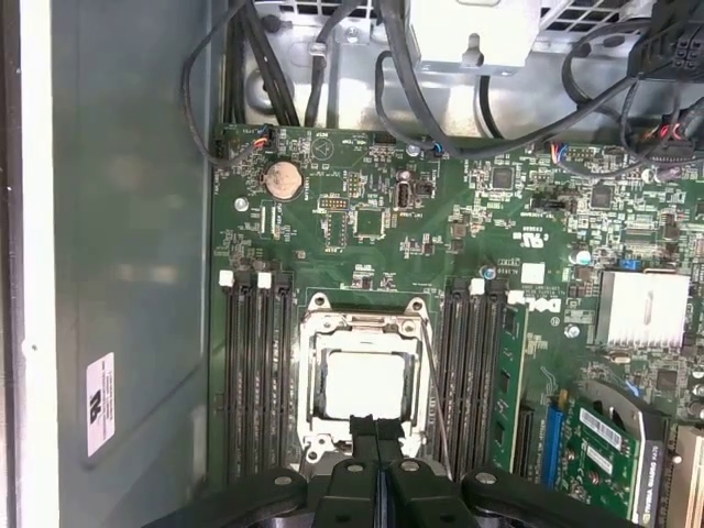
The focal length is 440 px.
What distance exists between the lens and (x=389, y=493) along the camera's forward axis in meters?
0.110

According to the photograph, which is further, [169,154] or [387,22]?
[169,154]

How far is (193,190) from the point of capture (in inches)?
8.76

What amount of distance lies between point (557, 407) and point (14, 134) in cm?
28.1

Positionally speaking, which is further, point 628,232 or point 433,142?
point 628,232

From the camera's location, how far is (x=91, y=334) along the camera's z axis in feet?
0.450

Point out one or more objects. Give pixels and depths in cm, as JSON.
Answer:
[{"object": "cpu", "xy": [363, 383], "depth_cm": 25.1}]

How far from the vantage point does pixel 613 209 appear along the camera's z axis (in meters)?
0.252

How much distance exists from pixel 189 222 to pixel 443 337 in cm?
15.4

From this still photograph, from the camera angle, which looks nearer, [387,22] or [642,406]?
[387,22]

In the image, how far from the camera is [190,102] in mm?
213

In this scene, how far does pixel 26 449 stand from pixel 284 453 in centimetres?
17.6

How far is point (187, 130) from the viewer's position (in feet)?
0.686

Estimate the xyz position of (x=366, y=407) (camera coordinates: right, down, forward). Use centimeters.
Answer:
(0.9, 8.0, 25.3)

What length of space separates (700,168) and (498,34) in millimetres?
176

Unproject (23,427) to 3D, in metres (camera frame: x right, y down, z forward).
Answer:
(-0.079, 0.038, 0.104)

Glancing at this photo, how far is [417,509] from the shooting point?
0.091m

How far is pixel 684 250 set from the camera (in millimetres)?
255
